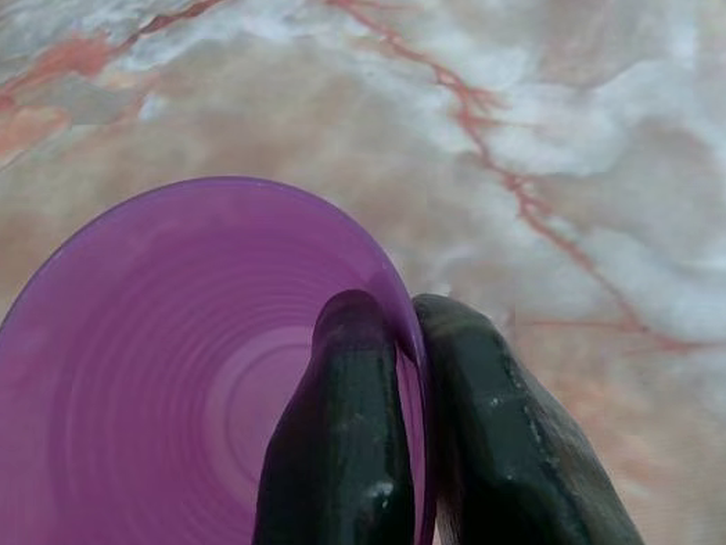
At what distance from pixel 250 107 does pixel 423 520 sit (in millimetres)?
255

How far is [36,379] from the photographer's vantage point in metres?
0.103

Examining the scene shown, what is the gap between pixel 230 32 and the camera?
329 millimetres

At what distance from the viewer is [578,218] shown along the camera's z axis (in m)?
0.216

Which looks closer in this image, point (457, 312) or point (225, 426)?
point (457, 312)

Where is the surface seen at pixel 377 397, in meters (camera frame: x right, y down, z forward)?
(0.002, 0.014, 0.064)

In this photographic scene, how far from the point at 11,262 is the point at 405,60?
22.0 centimetres

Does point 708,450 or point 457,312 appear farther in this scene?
point 708,450

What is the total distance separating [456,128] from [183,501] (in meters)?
0.191

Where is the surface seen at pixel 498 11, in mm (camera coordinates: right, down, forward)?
(69, -135, 290)

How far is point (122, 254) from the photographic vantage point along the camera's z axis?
0.365ft

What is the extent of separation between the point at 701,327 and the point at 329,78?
0.203 metres

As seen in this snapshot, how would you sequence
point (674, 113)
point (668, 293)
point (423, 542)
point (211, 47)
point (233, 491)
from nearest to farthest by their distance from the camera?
point (423, 542) → point (233, 491) → point (668, 293) → point (674, 113) → point (211, 47)

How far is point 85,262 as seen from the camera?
4.27 inches

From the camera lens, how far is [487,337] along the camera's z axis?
0.076 m

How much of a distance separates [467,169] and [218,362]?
0.466 feet

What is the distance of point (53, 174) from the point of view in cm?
29.3

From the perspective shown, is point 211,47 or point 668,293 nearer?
point 668,293

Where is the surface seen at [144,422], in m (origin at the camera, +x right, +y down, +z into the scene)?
(-0.050, 0.034, 0.124)

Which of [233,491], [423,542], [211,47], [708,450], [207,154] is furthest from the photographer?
[211,47]

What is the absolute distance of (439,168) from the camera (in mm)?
241

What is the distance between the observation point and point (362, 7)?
31.6 centimetres

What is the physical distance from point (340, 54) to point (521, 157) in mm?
120
